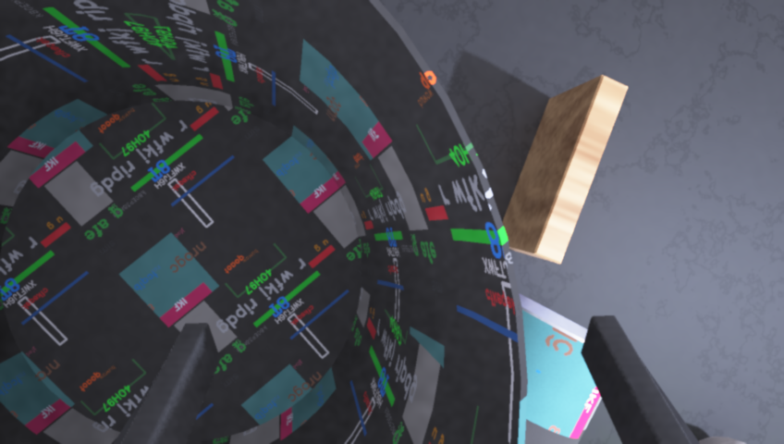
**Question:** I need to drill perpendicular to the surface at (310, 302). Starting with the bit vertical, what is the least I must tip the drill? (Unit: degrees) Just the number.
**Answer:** 0

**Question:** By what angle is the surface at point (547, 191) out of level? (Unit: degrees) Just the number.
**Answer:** 90

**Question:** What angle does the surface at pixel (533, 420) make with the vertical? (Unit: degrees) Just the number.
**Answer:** 88

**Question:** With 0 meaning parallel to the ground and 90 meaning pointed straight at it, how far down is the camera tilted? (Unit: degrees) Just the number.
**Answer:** 82

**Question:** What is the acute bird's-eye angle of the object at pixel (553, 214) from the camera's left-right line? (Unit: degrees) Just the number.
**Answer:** 69

